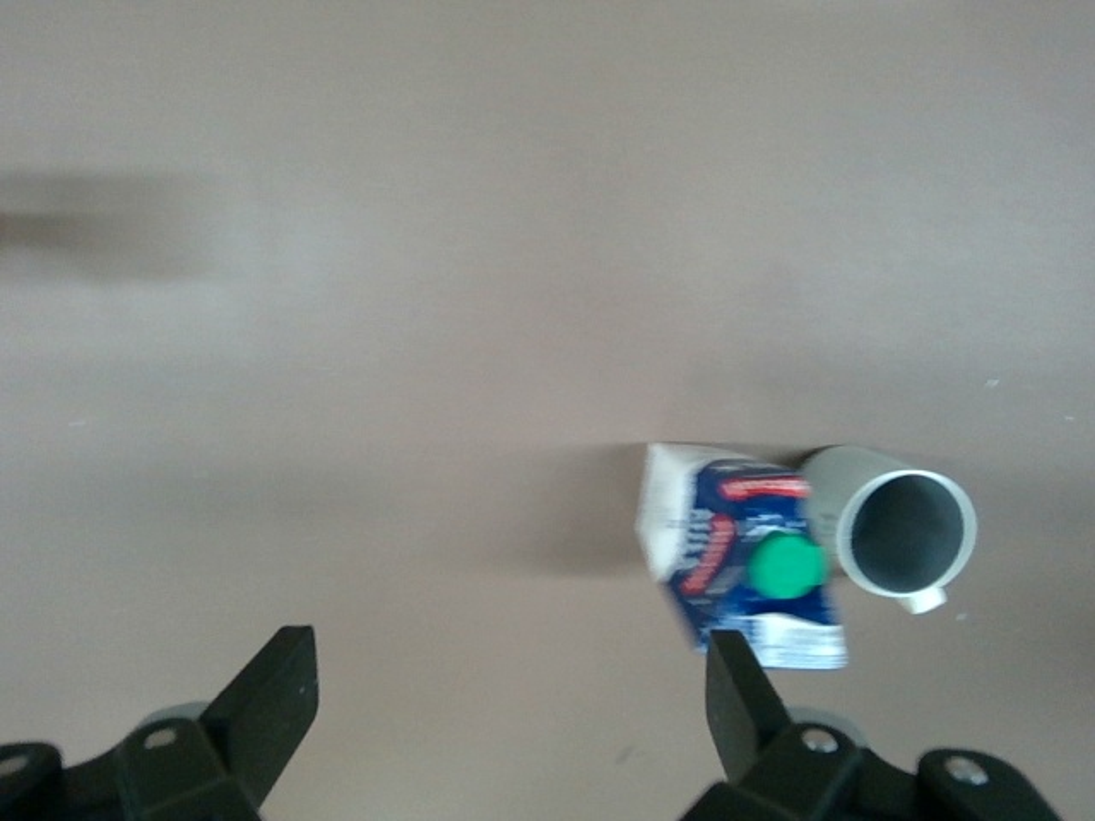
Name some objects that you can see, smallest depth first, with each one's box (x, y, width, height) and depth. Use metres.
- blue and white carton: [636, 443, 211, 226], 0.339 m
- white mug: [801, 446, 176, 168], 0.470 m

